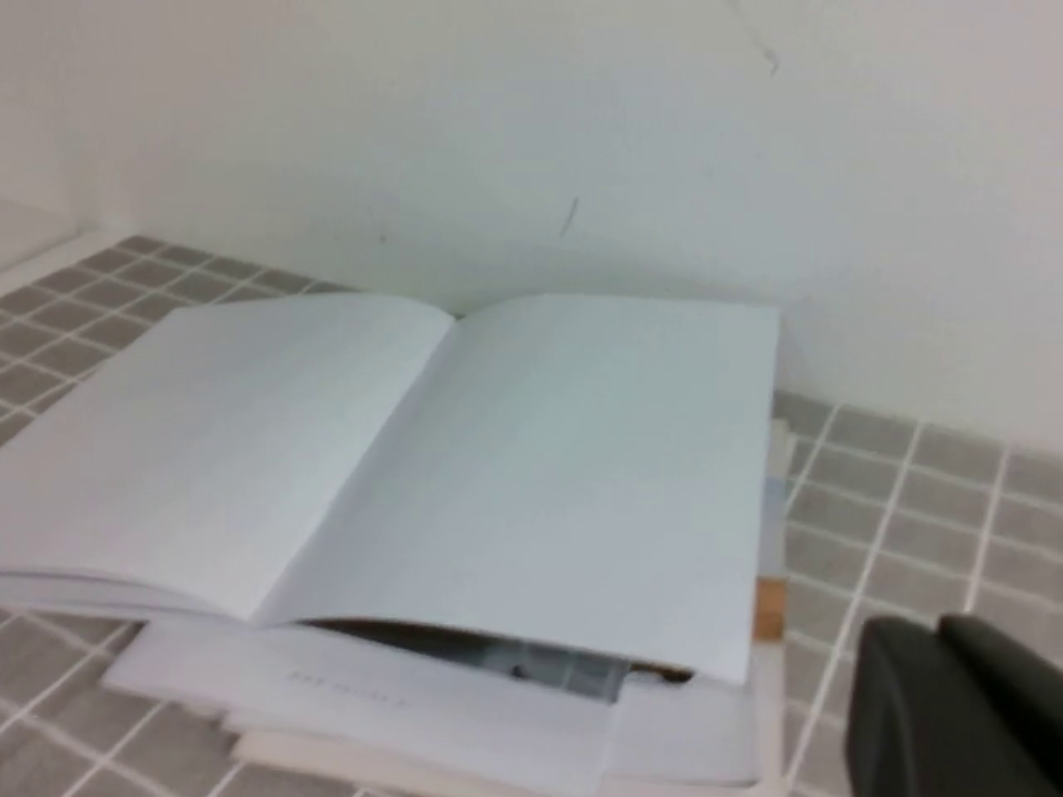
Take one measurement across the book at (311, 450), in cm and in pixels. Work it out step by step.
Actual size ~ 39.7 cm
Endpoints: (35, 422), (759, 496)
Size in pixels = sqrt((759 - 35)**2 + (496 - 422)**2) = 728 px
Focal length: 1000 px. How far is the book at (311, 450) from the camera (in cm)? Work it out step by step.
Distance = focal length * actual size / size in pixels = 1000 * 39.7 / 728 = 54.5 cm
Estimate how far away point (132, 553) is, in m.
0.46
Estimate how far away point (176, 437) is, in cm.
54.3
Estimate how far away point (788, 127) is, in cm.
56.2
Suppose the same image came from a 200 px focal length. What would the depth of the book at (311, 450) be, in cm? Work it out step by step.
Distance = focal length * actual size / size in pixels = 200 * 39.7 / 728 = 10.9 cm
